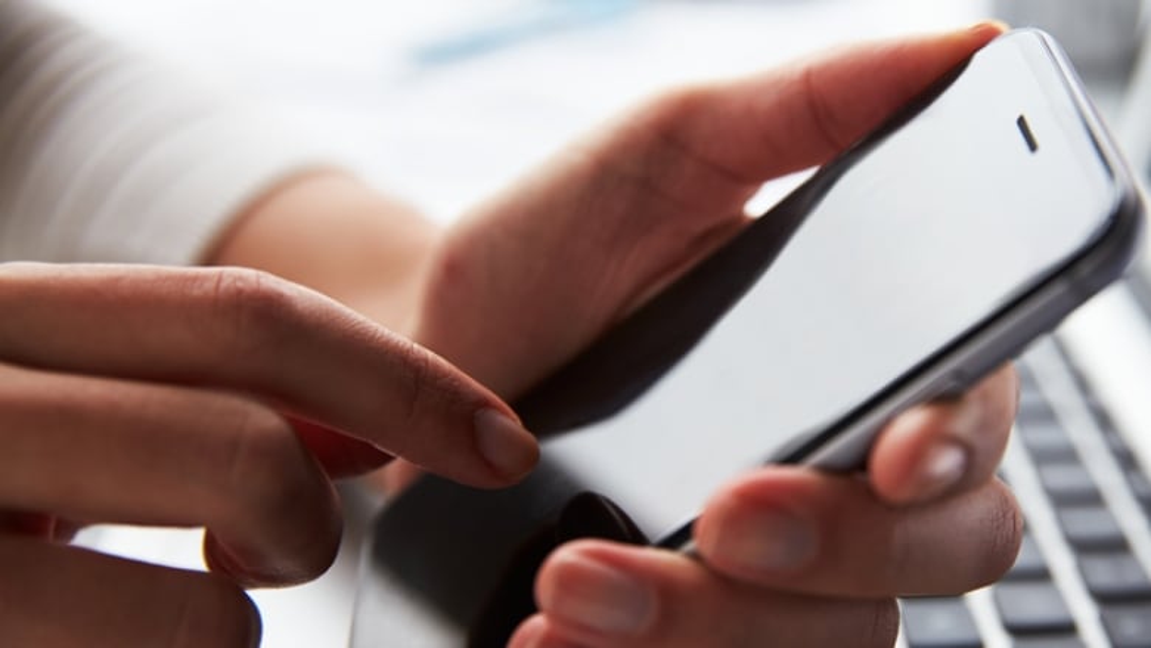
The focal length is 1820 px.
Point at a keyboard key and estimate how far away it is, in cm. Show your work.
Location: (1032, 607)
Endpoints: (992, 594), (1073, 620)
Size in pixels = √((1073 - 992)² + (620 - 594)²) = 85 px
Physical size ≈ 1.5 cm
Depth = focal length · physical size / size in pixels = 1820 · 1.5 / 85 = 32.1 cm
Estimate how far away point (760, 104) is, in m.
0.35
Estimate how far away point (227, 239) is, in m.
0.47
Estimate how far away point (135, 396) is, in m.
0.27
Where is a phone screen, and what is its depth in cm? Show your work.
Location: (865, 285)
Endpoints: (613, 498), (1077, 108)
Size in pixels = √((1077 - 613)² + (498 - 108)²) = 606 px
Physical size ≈ 9.5 cm
Depth = focal length · physical size / size in pixels = 1820 · 9.5 / 606 = 28.5 cm
